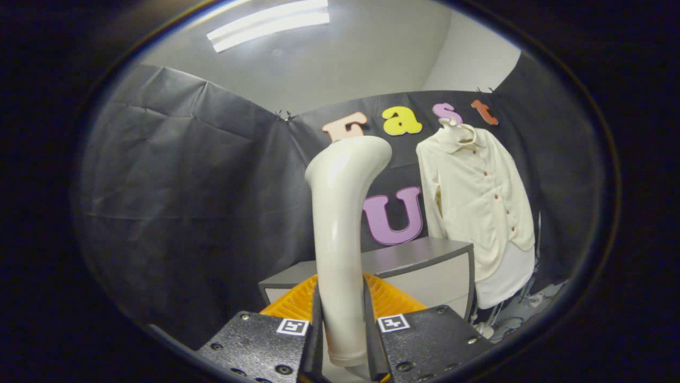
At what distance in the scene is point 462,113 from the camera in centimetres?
88.3

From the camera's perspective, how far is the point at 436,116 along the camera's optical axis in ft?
2.975

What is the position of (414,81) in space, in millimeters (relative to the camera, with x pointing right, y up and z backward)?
(1191, 2076, -2125)

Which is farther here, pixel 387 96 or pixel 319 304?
pixel 387 96

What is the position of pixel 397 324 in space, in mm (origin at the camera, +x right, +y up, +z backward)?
(27, -70, -56)

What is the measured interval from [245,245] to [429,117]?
121.8 cm

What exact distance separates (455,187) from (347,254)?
1.670 ft

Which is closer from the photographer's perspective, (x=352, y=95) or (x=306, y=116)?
(x=306, y=116)

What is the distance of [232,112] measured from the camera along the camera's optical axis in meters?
0.605

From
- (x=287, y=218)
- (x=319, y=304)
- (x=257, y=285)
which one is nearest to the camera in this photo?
(x=319, y=304)

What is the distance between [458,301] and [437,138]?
597 mm

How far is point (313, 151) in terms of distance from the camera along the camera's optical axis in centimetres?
96.5

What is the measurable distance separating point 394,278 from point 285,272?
0.323 meters

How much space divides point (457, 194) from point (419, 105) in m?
0.847

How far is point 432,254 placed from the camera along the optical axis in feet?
1.077

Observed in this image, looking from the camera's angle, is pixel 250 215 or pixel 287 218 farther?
pixel 287 218

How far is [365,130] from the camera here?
953 millimetres

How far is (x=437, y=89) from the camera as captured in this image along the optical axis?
6.327 feet

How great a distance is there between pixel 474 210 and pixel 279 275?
0.619 meters

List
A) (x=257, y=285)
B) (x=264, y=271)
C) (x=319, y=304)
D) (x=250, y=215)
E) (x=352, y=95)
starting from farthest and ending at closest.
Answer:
(x=352, y=95) > (x=250, y=215) > (x=264, y=271) > (x=257, y=285) > (x=319, y=304)

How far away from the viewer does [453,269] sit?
28.2 cm

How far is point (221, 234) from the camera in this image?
0.452 m

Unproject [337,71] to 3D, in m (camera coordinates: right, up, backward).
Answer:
(-0.043, 1.790, -1.788)
